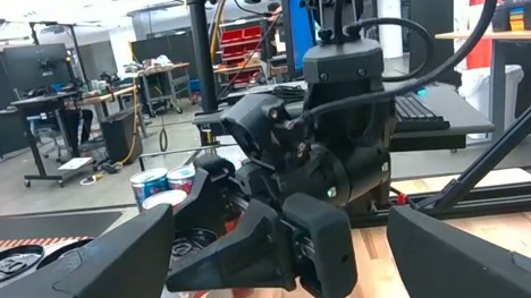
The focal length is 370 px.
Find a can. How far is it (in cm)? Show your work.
Position in the image: (148, 181)
Opposite edges: (134, 193), (166, 182)
Apparent size = √((166 − 134)² + (193 − 182)²) = 34 px
Physical size ≈ 4.6 cm
Distance = focal length × physical size / apparent size = 370 × 4.6 / 34 = 50.1 cm
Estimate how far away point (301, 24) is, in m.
0.907
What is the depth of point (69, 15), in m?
5.458
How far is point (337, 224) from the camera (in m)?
0.202
